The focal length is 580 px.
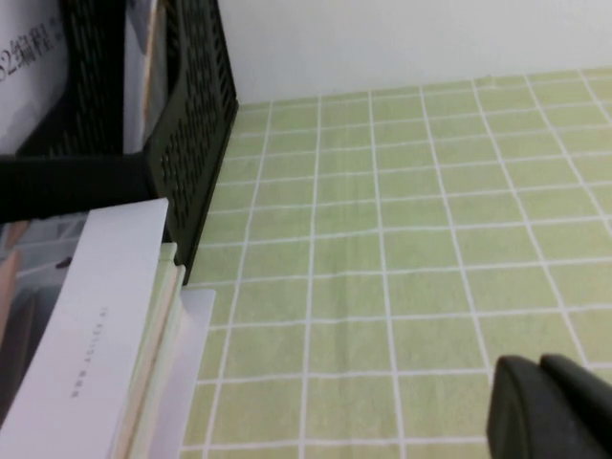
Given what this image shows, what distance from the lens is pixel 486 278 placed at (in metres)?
0.37

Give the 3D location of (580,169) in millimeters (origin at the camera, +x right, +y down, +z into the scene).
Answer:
(220, -52, 454)

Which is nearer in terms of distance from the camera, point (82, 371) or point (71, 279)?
point (82, 371)

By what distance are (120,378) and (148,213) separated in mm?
110

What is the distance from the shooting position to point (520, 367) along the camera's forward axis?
10.5cm

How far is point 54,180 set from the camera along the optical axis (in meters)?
0.34

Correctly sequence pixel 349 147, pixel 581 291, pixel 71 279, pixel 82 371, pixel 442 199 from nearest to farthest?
pixel 82 371
pixel 71 279
pixel 581 291
pixel 442 199
pixel 349 147

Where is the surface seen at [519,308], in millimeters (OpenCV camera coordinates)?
(133, 43, 351)

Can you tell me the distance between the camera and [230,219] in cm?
45.3

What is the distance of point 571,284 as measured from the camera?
0.36m

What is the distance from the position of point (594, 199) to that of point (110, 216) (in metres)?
0.34

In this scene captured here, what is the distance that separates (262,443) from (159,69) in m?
0.25

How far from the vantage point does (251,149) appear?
532 mm

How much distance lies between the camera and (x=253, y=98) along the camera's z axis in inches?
23.59

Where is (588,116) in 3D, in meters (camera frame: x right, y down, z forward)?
(0.254, -0.106, 0.511)

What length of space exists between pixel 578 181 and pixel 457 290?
0.505 feet

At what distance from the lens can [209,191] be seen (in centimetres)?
47.4

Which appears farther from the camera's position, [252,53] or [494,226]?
[252,53]

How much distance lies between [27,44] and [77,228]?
0.18 metres

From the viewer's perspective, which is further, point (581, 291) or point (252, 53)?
point (252, 53)

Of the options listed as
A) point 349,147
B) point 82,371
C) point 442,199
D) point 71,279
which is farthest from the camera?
point 349,147

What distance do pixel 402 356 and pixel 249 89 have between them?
1.176 ft

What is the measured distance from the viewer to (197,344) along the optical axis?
35.6 cm
